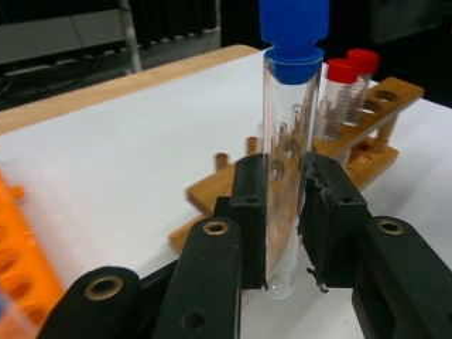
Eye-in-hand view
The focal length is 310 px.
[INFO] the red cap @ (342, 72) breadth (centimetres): 1.8
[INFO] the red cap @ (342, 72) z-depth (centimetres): 18.8
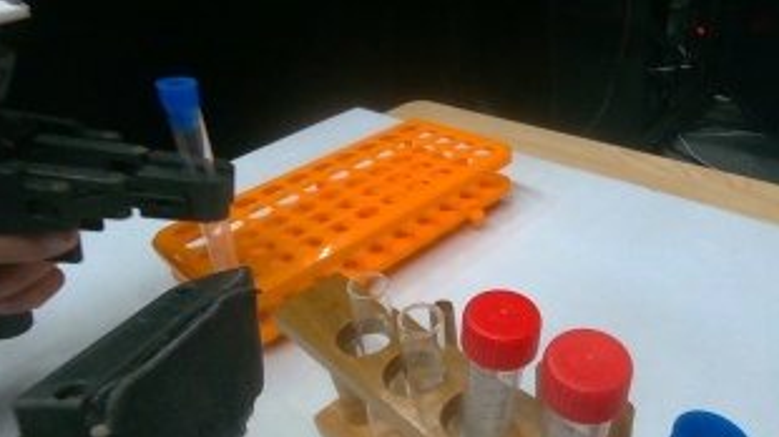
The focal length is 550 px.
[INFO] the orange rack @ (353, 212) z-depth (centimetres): 36.6
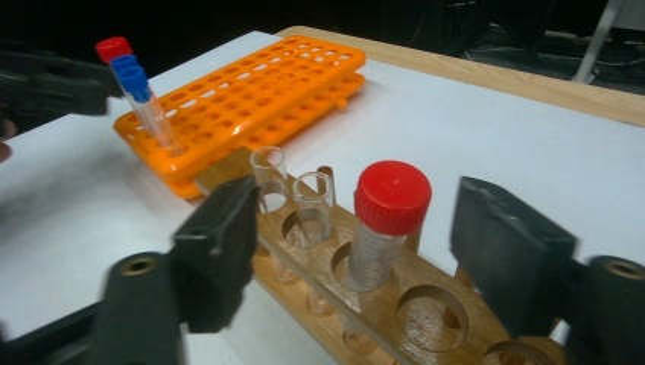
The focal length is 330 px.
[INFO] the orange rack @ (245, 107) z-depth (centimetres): 30.3
